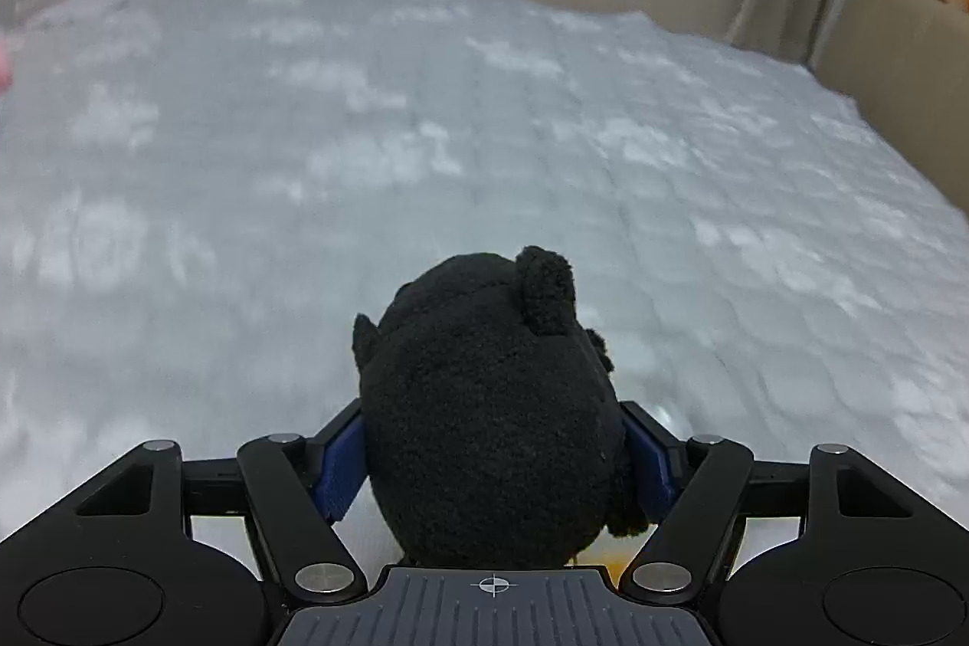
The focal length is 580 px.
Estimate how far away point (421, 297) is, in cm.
13.5
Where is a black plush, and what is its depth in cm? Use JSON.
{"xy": [498, 450], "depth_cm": 11.1}
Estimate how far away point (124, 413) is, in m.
0.28
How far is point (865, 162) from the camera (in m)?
0.81
